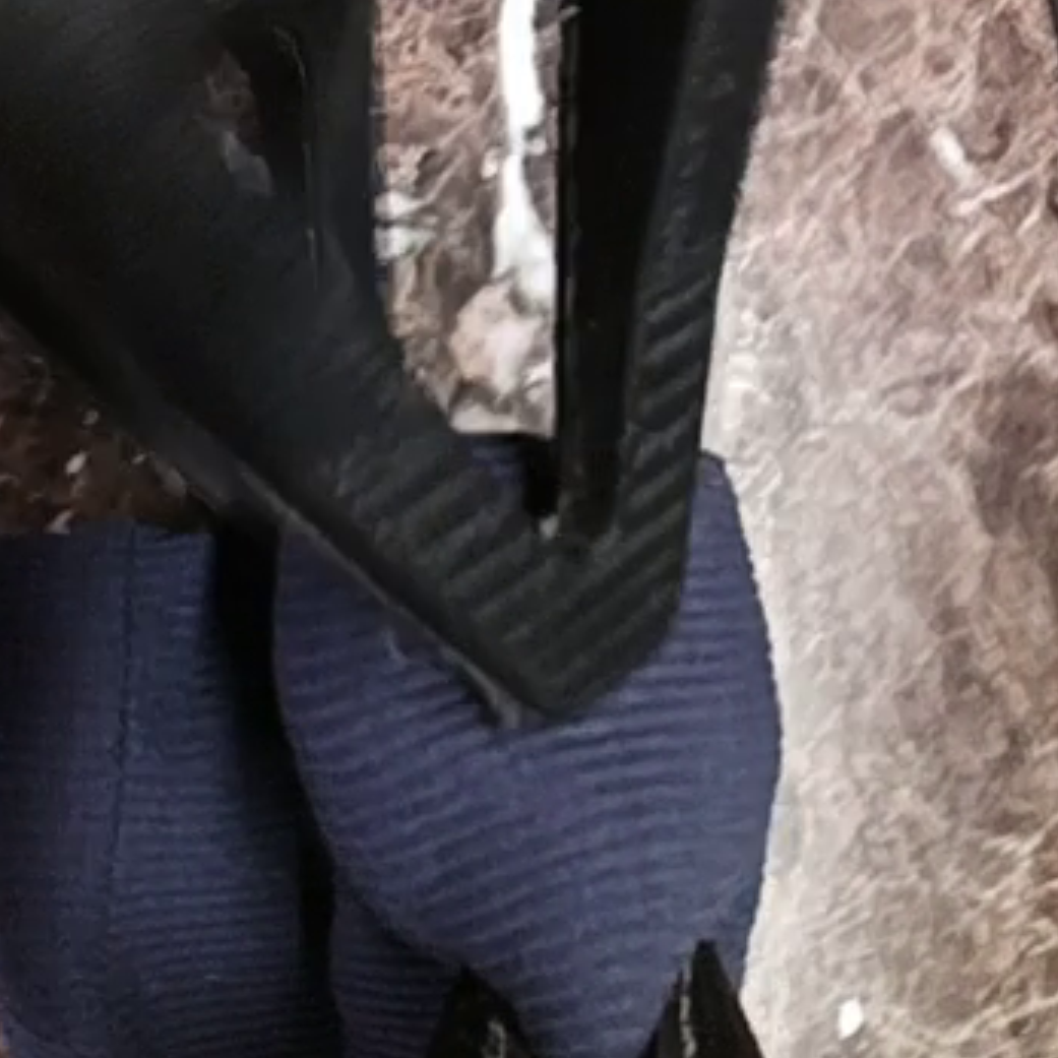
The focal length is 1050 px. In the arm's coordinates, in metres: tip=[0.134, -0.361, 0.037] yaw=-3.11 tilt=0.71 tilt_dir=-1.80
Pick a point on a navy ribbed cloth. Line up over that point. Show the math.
Navy ribbed cloth: at (245, 818)
Going straight down, the gripper lands at: (541, 936)
Error right in the image ≈ -0.036 m
Error up in the image ≈ 0.016 m
Image right, in the arm's axes = (cos(yaw), sin(yaw)) = (cos(-3.11), sin(-3.11)) = (-1.000, -0.032)
Image up, in the arm's axes = (-sin(yaw), cos(yaw)) = (0.032, -1.000)
Move = error right × image right + error up × image up = -0.036 × (-1.000, -0.032) + 0.016 × (0.032, -1.000) = (0.037, -0.015) m
Target = tip + move = (0.134, -0.361) + (0.037, -0.015) = (0.171, -0.376) m
Distance to move = √(0.037² + (-0.015)²) = 0.040 m
Lined up before moving (within 0.02 m)? 0.040 ≥ 0.02, so no
